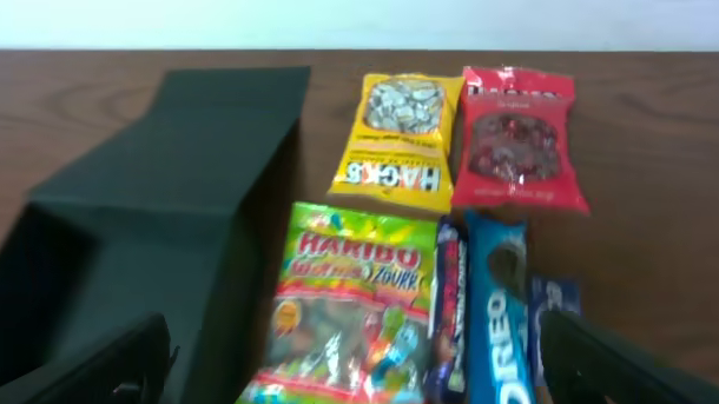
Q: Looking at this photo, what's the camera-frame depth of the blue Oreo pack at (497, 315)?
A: roughly 27.5 centimetres
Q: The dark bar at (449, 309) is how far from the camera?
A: roughly 29.4 centimetres
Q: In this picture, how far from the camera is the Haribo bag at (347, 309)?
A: roughly 30.8 centimetres
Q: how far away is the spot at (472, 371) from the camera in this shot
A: roughly 26.8 centimetres
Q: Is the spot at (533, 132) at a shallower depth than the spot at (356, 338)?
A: no
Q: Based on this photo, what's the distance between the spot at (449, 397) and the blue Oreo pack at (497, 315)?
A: roughly 6.7 centimetres
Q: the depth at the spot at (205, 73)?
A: roughly 49.2 centimetres
